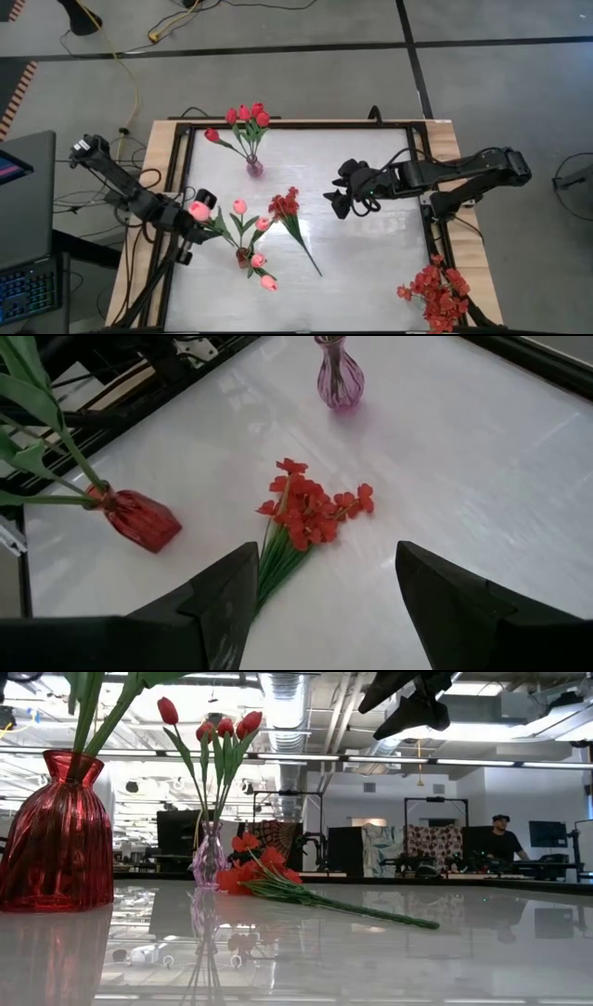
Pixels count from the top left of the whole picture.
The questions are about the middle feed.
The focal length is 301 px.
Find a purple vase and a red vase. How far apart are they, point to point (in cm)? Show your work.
Purple vase: at (338, 383), depth: about 38.3 cm
Red vase: at (139, 518), depth: about 36.1 cm
Gap in the image plane: about 29.8 cm
Depth gap = 38.3 - 36.1 = 2.2 cm
Total distance = sqrt(gap in the image plane^2 + depth gap^2) = sqrt(29.8^2 + 2.2^2) = 29.9 cm
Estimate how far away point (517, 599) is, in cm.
6.5
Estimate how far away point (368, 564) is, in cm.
32.7
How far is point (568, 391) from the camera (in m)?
0.355
